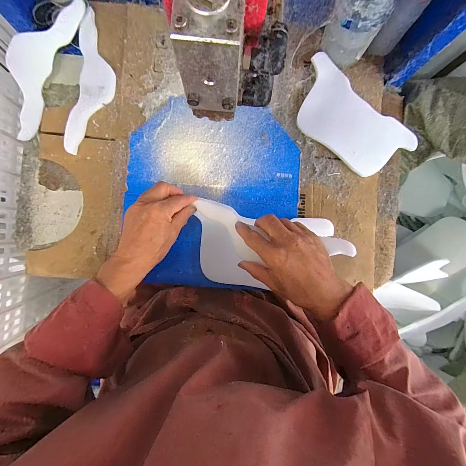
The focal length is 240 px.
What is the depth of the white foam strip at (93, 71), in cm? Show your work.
Endpoints: (92, 8), (71, 154)
Real span: about 25.2 cm
Span in pixels = sqrt((92 - 71)^2 + (154 - 8)^2) = 148 px
Depth = focal length * real span / span in pixels = 240 * 25.2 / 148 = 40.9 cm
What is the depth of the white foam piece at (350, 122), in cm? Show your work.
Endpoints: (311, 57), (414, 151)
Real span: about 25.3 cm
Span in pixels = sqrt((414 - 311)^2 + (151 - 57)^2) = 139 px
Depth = focal length * real span / span in pixels = 240 * 25.3 / 139 = 43.7 cm
